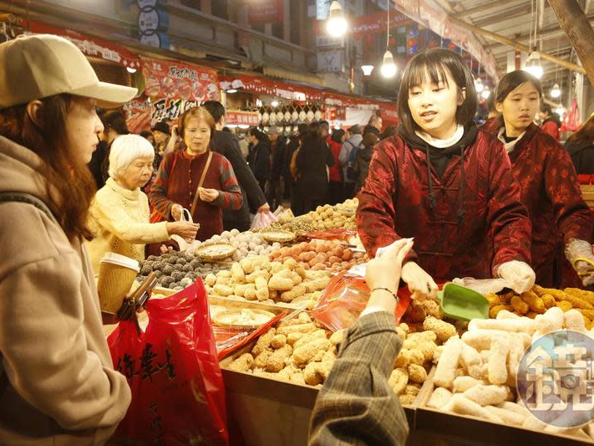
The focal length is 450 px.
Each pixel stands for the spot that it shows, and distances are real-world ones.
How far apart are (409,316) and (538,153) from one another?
5.72ft

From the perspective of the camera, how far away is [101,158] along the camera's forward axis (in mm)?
5769

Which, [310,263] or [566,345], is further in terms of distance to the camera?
[310,263]

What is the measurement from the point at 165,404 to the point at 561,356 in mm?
1408

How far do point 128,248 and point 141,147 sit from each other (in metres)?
0.78

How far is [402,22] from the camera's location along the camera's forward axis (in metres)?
15.1

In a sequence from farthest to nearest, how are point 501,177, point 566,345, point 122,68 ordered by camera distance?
1. point 122,68
2. point 501,177
3. point 566,345

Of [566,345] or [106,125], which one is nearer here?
[566,345]

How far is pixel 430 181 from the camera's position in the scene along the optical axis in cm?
228

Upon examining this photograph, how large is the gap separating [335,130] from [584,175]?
6.79 metres

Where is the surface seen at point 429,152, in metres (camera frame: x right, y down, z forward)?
(0.68, -0.36, 2.31)

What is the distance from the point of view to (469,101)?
2.27 metres

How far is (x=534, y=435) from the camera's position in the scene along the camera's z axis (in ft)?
4.25

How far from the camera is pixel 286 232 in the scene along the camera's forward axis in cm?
439

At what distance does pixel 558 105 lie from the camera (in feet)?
68.6

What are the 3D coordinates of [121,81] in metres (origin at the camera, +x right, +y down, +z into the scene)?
(-3.82, -3.08, 9.84)

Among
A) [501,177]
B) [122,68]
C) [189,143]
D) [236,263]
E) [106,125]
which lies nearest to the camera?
[501,177]

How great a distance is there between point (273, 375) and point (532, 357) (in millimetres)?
947

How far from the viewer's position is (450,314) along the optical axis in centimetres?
200

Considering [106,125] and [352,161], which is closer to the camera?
[106,125]

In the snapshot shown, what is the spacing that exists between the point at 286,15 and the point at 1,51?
28.8 meters

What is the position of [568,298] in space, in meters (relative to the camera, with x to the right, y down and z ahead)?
(1.30, 0.36, 2.16)

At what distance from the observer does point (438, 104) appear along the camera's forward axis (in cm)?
219
